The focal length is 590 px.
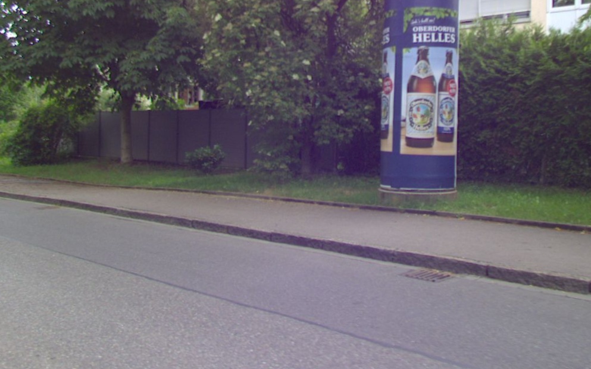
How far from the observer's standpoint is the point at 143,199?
13.5 metres

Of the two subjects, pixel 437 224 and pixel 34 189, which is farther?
pixel 34 189

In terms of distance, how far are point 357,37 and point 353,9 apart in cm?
134

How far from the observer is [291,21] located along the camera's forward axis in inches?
550

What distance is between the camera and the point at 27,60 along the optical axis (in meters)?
17.8

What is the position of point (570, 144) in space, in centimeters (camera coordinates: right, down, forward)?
(547, -77, 1152)

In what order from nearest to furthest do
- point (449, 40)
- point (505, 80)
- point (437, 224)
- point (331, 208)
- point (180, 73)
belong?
point (437, 224) → point (449, 40) → point (331, 208) → point (505, 80) → point (180, 73)

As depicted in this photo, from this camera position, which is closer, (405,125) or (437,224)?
(437,224)

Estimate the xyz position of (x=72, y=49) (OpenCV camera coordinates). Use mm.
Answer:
(-6546, -3885, 17518)

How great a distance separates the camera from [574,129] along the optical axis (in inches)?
451

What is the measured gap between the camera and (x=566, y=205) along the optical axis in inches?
367

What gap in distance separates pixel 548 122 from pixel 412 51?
359 centimetres

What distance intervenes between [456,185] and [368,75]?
4.22 m

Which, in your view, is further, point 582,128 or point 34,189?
point 34,189

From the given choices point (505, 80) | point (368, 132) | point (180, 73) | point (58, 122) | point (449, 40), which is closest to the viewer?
point (449, 40)

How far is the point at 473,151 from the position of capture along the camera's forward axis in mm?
12985

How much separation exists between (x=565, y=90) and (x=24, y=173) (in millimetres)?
18663

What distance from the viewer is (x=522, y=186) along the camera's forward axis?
1236cm

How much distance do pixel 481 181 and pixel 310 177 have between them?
13.3ft

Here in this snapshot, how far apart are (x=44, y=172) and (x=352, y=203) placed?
15.0 m

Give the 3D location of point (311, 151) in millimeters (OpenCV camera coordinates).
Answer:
(406, -816, 14770)

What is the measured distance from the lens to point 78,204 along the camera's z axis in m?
13.0

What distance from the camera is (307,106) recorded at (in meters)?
15.0
